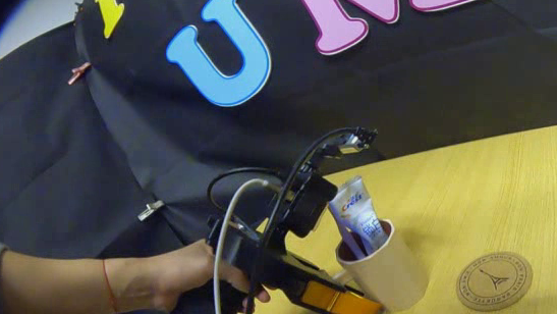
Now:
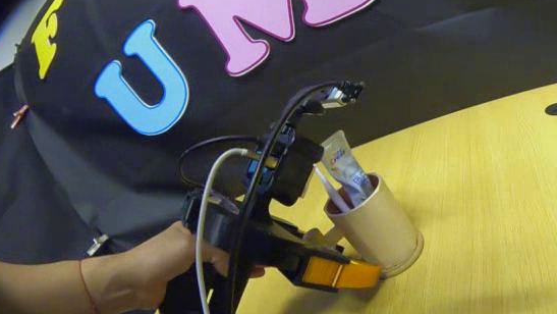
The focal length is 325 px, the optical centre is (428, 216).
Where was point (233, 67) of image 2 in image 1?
[325, 45]
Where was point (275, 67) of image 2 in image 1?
[371, 51]
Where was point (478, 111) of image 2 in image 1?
out of view
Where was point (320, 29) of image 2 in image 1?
[428, 14]
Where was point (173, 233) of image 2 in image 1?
moved
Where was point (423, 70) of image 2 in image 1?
[535, 76]
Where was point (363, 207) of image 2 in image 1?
moved
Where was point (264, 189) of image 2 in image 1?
moved
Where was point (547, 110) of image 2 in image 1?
out of view
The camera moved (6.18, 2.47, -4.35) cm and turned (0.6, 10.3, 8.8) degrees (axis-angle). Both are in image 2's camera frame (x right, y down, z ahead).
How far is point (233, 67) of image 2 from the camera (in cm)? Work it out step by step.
In image 1: (325, 45)
Lens distortion: too large to triangulate
Depth ≈ 53.0 cm
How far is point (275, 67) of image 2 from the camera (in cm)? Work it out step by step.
In image 1: (371, 51)
Lens distortion: too large to triangulate
Depth ≈ 54.6 cm
